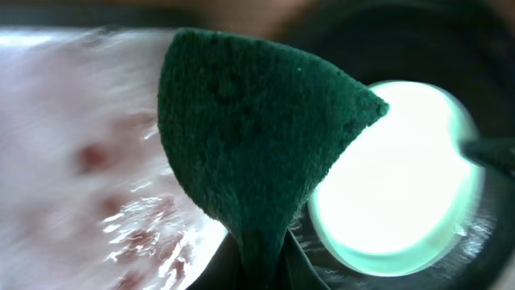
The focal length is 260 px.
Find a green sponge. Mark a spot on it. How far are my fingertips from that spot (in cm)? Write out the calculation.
Where the fingertips would meet: at (257, 238), depth ~ 9.5 cm
Green sponge: at (250, 137), depth ~ 7.4 cm
Forward = object depth - fingertip depth = 7.4 - 9.5 = -2.1 cm
Right of the fingertips ~ -0.2 cm
Down from the fingertips ~ -3.6 cm
Total distance = sqrt(forward**2 + right**2 + down**2) = sqrt((-2.1)**2 + (-0.2)**2 + (-3.6)**2) = 4.2 cm
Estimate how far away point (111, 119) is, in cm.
19.2
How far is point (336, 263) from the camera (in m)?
0.26
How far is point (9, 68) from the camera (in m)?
0.17
